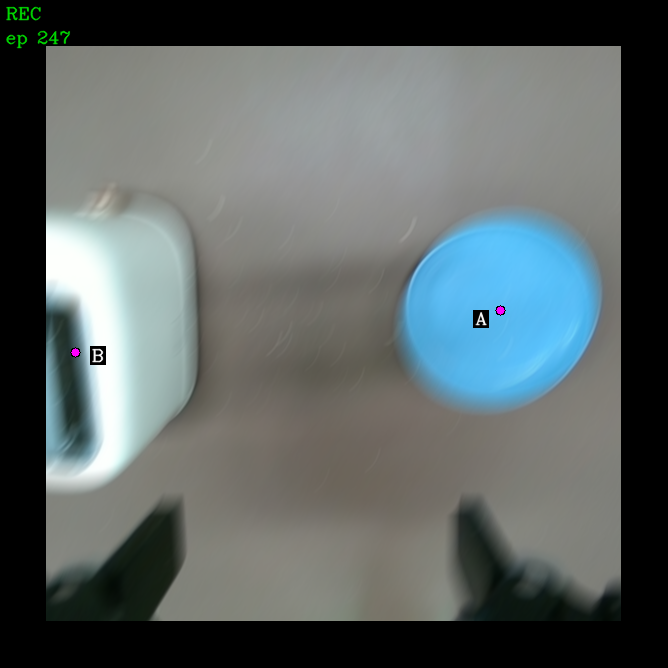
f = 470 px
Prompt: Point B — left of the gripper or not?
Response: yes

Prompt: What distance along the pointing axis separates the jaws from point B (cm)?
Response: 21.9 cm

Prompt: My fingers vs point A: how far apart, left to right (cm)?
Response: right 17.1 cm

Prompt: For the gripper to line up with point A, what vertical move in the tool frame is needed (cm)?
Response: up 6.3 cm

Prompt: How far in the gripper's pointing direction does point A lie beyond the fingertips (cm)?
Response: 33.4 cm

